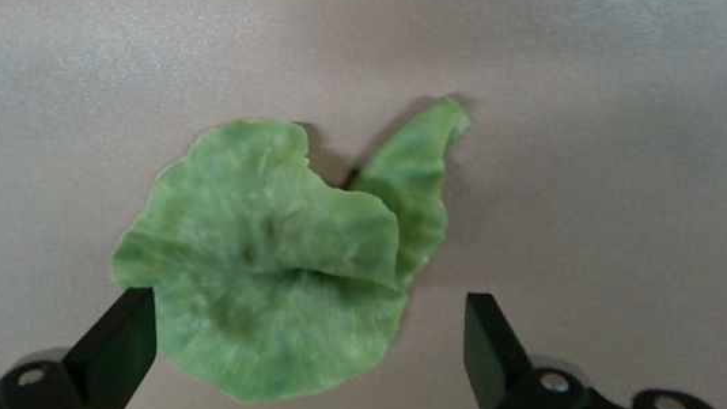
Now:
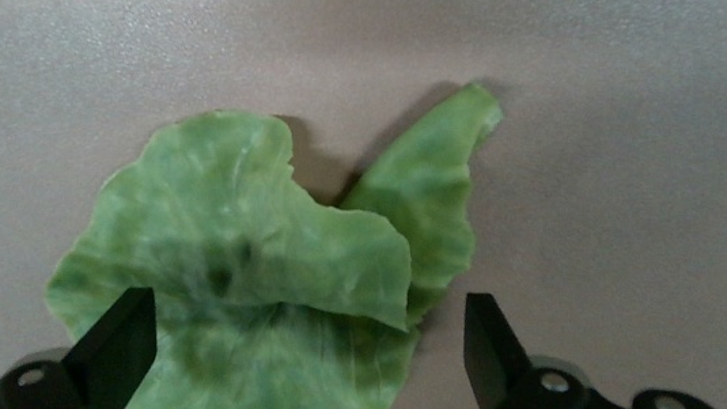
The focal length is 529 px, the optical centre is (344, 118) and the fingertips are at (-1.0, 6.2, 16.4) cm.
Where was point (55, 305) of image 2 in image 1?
[116, 272]
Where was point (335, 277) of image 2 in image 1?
[340, 246]
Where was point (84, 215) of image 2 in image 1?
[141, 201]
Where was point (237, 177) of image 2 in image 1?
[263, 170]
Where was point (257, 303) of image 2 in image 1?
[278, 270]
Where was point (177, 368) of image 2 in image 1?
[212, 325]
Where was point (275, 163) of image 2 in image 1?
[294, 158]
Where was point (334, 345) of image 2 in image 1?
[339, 305]
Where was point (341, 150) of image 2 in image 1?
[345, 149]
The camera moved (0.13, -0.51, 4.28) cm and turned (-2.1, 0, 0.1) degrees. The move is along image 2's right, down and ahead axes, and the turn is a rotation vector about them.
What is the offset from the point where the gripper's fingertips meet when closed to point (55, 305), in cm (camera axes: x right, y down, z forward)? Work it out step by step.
Match in image 1: (116, 272)
Lens distortion: small
With the camera's turn undone = (116, 272) rotated by (2.1, 0, -0.1) degrees = (119, 252)
Disparity in x = 119 − 55 = 64 px
Pixels from centre = 119 − 344 = -225 px
Depth = (focal length × move right − pixels from centre × move ahead) / disparity = (529 × 0.13 − (-225) × 4.28) / 64 = (68.77 − (-963)) / 64 = 1031.77 / 64 = 16.1 cm
Right of the camera = (x − centre x) × depth / focal length = (55 − 344) × 16.1 / 529 = -8.8 cm
Down from the camera = (y − centre y) × depth / focal length = (305 − 118) × 16.1 / 529 = 5.7 cm
From the fingertips = (right, down, depth) − fingertips = (-8.8, 5.7, 16.1) − (-1.0, 6.2, 16.4) = (-7.8, -0.5, -0.3) cm
Between the fingers? no
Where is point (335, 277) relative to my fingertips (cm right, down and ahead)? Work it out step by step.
Match in image 1: (340, 246)
Lens distortion: small
With the camera's turn undone = (340, 246) rotated by (2.1, 0, -0.1) degrees = (340, 226)
Disparity in y = 226 − 277 = -51 px
Pixels from centre = 226 − 118 = 108 px
Depth = (focal length × move down − pixels from centre × move ahead) / disparity = (529 × (-0.51) − 108 × 4.28) / (-51) = (-269.79 − 462.24) / (-51) = -732.03 / (-51) = 14.4 cm
Right of the camera = (x − centre x) × depth / focal length = (335 − 344) × 14.4 / 529 = -0.2 cm
Down from the camera = (y − centre y) × depth / focal length = (277 − 118) × 14.4 / 529 = 4.3 cm
From the fingertips = (right, down, depth) − fingertips = (-0.2, 4.3, 14.4) − (-1.0, 6.2, 16.4) = (0.8, -1.9, -2.0) cm
Between the fingers? no
